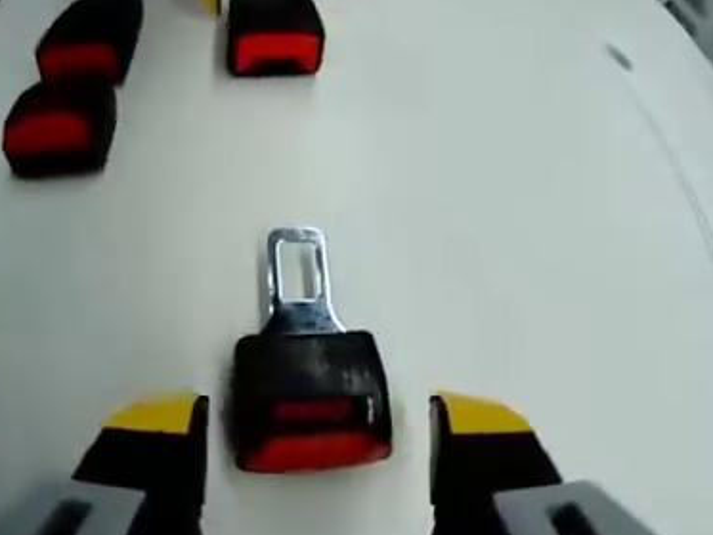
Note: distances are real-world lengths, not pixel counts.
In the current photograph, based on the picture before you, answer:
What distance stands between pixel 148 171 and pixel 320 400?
4.84 inches

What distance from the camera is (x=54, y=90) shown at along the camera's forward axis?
0.413 feet

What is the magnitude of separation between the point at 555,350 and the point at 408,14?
0.794 feet

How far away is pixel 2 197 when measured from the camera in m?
0.133

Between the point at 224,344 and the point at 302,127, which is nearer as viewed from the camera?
the point at 224,344

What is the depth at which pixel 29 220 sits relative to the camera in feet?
0.441

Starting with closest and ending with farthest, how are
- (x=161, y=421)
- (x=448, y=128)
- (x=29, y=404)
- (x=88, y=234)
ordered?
(x=161, y=421) → (x=29, y=404) → (x=88, y=234) → (x=448, y=128)

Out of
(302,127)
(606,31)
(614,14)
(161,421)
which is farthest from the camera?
(614,14)

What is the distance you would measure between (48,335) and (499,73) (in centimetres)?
30.5

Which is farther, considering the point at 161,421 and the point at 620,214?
the point at 620,214

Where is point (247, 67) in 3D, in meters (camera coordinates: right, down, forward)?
(-0.054, -0.102, 0.183)

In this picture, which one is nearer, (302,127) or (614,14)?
(302,127)

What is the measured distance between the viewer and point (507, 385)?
0.549 feet

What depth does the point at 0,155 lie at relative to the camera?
13.8 centimetres

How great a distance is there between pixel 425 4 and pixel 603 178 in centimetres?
18.6

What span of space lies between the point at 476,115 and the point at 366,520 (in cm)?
21.8

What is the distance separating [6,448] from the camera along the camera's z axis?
10.1cm

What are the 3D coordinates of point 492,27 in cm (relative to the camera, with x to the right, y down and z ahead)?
(12.0, -19.1, 27.9)

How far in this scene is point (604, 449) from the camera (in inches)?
6.63

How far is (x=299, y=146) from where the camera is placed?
18.4 cm

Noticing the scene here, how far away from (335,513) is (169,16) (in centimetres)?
27.9

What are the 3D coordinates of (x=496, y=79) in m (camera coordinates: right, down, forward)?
(0.101, -0.125, 0.247)

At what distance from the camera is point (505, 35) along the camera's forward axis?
0.280m
